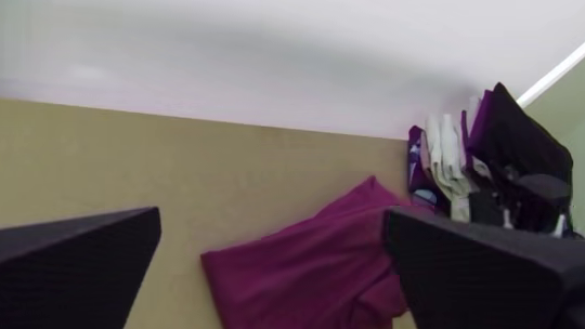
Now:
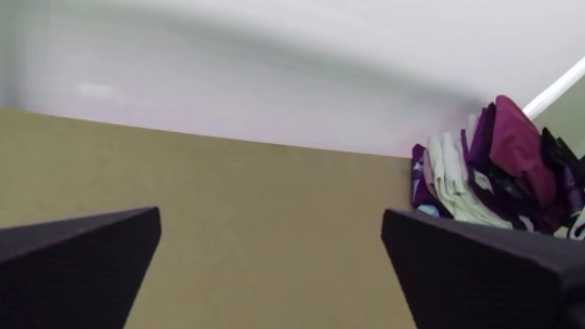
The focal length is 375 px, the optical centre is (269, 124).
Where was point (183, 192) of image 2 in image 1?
[172, 179]
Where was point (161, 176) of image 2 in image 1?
[150, 164]
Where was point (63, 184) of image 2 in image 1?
[48, 174]
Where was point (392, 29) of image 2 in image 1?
[389, 10]
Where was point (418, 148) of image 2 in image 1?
[415, 130]
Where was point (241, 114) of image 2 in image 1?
[232, 97]
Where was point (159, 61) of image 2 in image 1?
[146, 44]
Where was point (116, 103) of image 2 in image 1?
[103, 88]
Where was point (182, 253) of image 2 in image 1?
[172, 244]
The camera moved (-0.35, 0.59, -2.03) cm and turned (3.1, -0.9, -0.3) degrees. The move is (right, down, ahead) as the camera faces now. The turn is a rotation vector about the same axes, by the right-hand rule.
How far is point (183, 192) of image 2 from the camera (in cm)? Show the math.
In image 1: (172, 179)
Lens distortion: small
Without the rotation = (172, 179) rotated by (-3.1, 0.9, 0.3) degrees = (177, 199)
Shift in y = 199 - 192 = 7 px, too small to triangulate
Depth ≈ 50.8 cm
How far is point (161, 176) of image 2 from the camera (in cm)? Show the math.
In image 1: (150, 164)
Lens distortion: small
Without the rotation = (150, 164) rotated by (-3.1, 0.9, 0.3) degrees = (155, 184)
Shift in y = 184 - 176 = 8 px, too small to triangulate
Depth ≈ 50.6 cm
